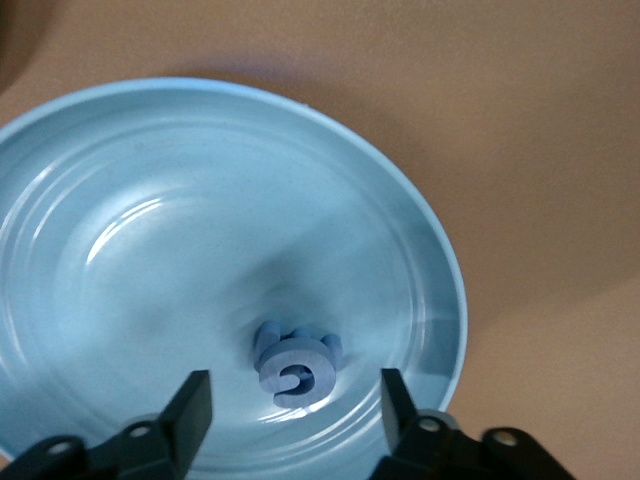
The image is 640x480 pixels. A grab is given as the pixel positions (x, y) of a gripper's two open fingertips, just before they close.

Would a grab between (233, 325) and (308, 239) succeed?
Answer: No

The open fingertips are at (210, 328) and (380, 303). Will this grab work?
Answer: No

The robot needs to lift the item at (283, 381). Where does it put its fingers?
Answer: [[230, 357], [363, 365]]

